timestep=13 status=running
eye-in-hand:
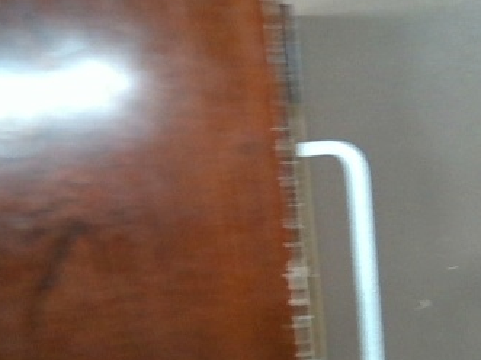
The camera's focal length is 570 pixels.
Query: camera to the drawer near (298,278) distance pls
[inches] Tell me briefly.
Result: The range from the camera to the drawer near (298,278) is 9.8 inches.
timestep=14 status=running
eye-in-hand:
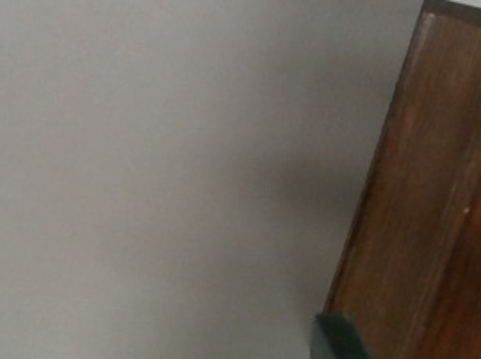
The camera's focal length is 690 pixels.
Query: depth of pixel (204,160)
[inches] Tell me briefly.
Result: The camera sees pixel (204,160) at a depth of 24.9 inches.
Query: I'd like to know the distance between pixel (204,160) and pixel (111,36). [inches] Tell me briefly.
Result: In the real scene, pixel (204,160) and pixel (111,36) are separated by 5.5 inches, point to point.
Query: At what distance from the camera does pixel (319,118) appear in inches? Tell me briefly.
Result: From the lens, pixel (319,118) is about 24.5 inches away.
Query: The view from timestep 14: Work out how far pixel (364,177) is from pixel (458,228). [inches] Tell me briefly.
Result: The distance from pixel (364,177) to pixel (458,228) is 8.4 inches.
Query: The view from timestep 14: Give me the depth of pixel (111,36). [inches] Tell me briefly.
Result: Pixel (111,36) lies at roughly 23.4 inches from the camera.
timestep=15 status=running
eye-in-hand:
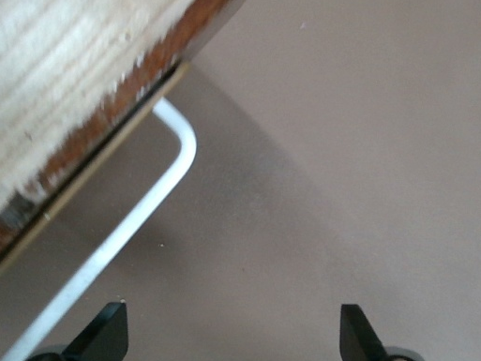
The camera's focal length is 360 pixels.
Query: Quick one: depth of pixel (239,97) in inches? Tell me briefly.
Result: The z-distance from the camera to pixel (239,97) is 12.9 inches.
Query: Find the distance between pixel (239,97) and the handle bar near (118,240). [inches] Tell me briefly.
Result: As the crow flies, pixel (239,97) to the handle bar near (118,240) is 6.3 inches.
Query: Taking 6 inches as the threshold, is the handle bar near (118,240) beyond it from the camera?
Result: yes
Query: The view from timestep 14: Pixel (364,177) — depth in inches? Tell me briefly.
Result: The range from the camera to pixel (364,177) is 25.2 inches.
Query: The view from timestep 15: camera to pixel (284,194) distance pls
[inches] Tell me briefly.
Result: The distance from the camera to pixel (284,194) is 13.2 inches.
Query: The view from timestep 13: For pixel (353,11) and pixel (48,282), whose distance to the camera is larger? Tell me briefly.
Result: For pixel (353,11) versus pixel (48,282), the deeper object is pixel (353,11).
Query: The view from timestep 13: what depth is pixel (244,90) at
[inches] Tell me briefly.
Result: The estimated depth of pixel (244,90) from the camera is 9.6 inches.
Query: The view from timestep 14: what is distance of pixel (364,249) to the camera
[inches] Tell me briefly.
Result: The estimated depth of pixel (364,249) from the camera is 23.9 inches.
